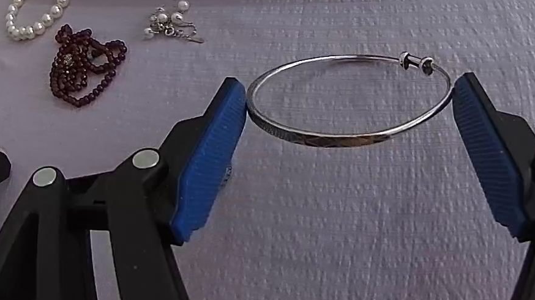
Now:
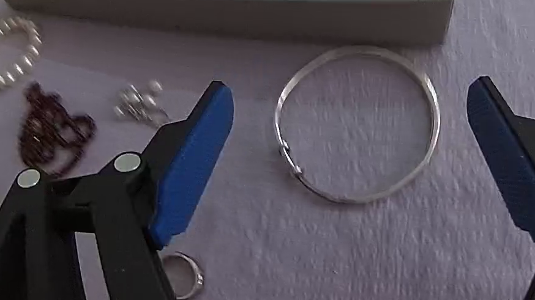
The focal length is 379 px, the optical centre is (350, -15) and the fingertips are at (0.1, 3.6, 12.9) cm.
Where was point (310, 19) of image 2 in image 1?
out of view
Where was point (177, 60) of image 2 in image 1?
out of view
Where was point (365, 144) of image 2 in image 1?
[373, 29]
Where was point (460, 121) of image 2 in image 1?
[454, 7]
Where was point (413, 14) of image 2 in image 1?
out of view
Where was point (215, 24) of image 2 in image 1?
out of view
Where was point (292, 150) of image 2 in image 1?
[308, 39]
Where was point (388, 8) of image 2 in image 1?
out of view
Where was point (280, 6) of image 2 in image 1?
out of view
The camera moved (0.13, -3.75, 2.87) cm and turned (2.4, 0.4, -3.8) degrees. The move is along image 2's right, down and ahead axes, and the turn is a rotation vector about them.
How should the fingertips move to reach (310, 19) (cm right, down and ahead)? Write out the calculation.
Match in image 1: out of view, so can't triangulate
Depth by eye: about 16.5 cm
Right of the camera = (x - centre x) * depth / focal length = (310 - 350) * 16.5 / 379 = -1.7 cm
Down from the camera = (y - centre y) * depth / focal length = (19 - (-15)) * 16.5 / 379 = 1.5 cm
Offset = (right, down, depth) - fingertips = (-1.7, 1.5, 16.5) - (0.1, 3.6, 12.9) = (-1.8, -2.1, 3.6) cm
Between the fingers? no
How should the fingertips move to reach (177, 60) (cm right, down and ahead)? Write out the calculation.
Match in image 1: out of view, so can't triangulate
Depth by eye: about 17.8 cm
Right of the camera: about -8.9 cm
Down from the camera: about 3.9 cm
Offset = (right, down, depth) - fingertips = (-8.9, 3.9, 17.8) - (0.1, 3.6, 12.9) = (-9.0, 0.3, 4.9) cm
Between the fingers? no
